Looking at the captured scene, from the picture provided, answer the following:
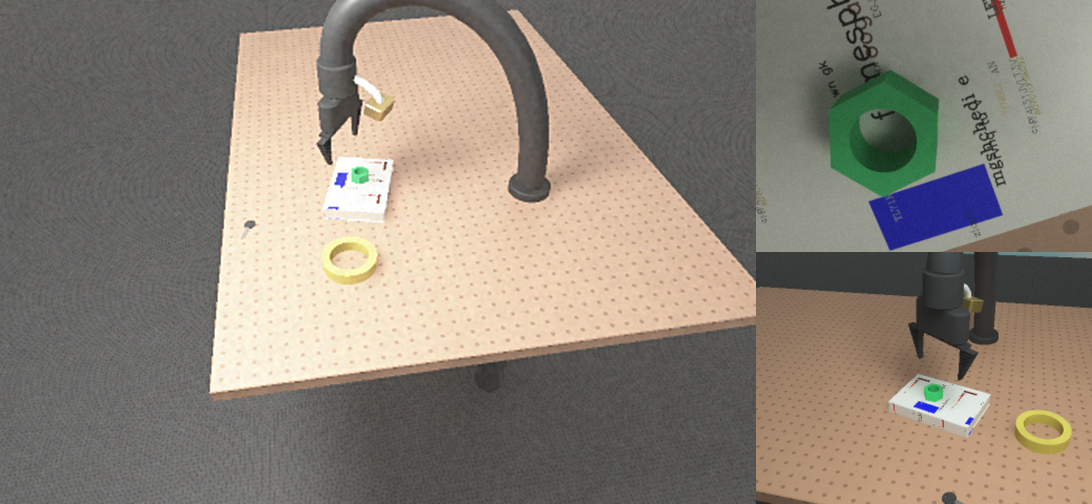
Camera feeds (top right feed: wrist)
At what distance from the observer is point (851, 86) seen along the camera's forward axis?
0.200 m

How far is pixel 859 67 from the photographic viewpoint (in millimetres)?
197

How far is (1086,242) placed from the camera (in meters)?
0.245

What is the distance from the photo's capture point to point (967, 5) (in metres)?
0.187

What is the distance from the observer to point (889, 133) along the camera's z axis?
20.5 centimetres

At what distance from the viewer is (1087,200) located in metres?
0.209

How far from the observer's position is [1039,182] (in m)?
0.208

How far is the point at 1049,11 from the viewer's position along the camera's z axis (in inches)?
7.32

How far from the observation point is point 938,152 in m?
0.206
